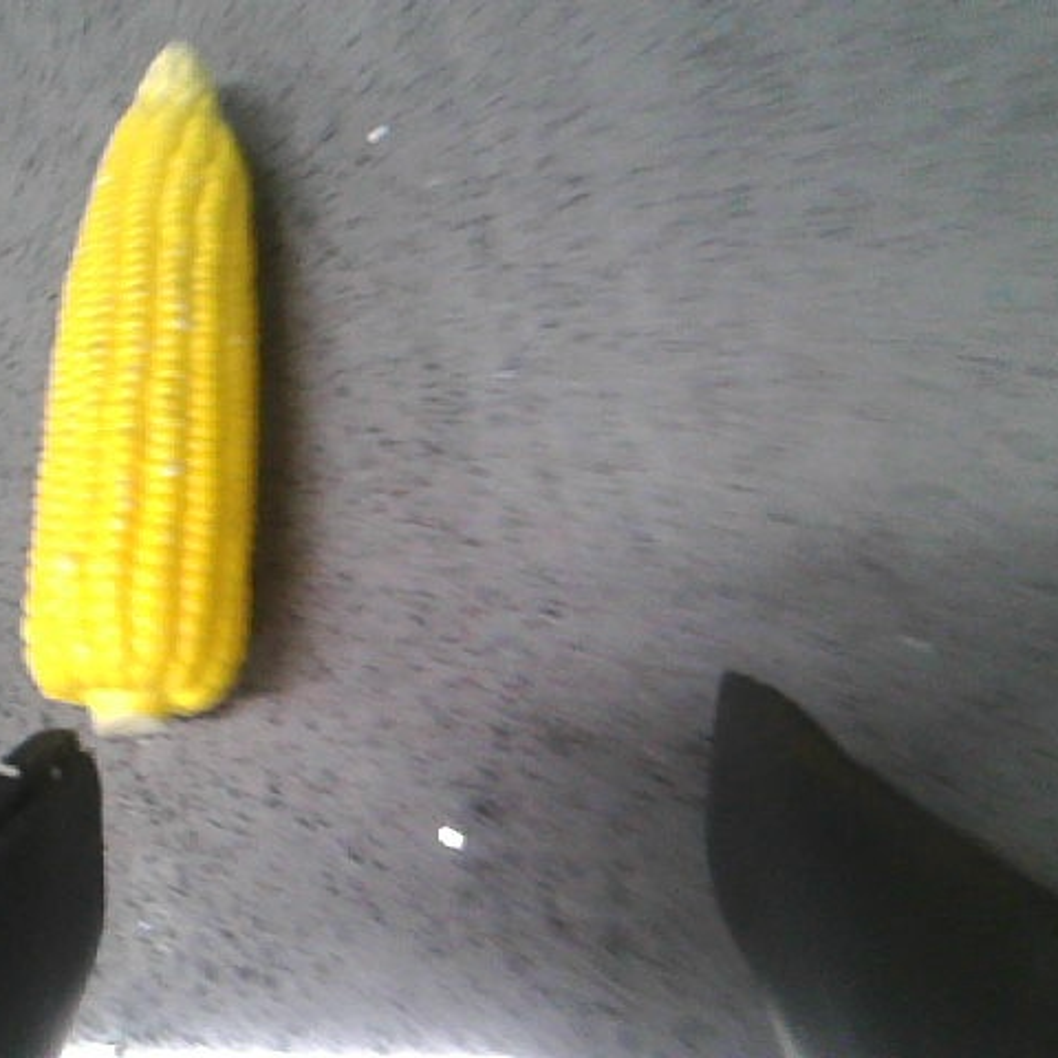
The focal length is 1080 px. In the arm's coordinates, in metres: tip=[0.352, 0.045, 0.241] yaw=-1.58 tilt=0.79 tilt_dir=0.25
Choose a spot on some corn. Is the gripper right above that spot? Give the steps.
Corn: pixel (148, 422)
Spot straight below the gripper: (570, 880)
Gap right in the image ≈ -0.079 m
Gap up in the image ≈ 0.095 m
Image right, in the arm's axes = (cos(yaw), sin(yaw)) = (cos(-1.58), sin(-1.58)) = (-0.009, -1.000)
Image up, in the arm's axes = (-sin(yaw), cos(yaw)) = (1.000, -0.009)
Move = gap right * image right + gap up * image up = -0.079 * (-0.009, -1.000) + 0.095 * (1.000, -0.009) = (0.096, 0.078) m
Goal = tip + move = (0.352, 0.045) + (0.096, 0.078) = (0.448, 0.123) m
Length of the move = sqrt(0.096^2 + 0.078^2) = 0.124 m
Lined up (within 0.02 m)? 0.124 >= 0.02, so no
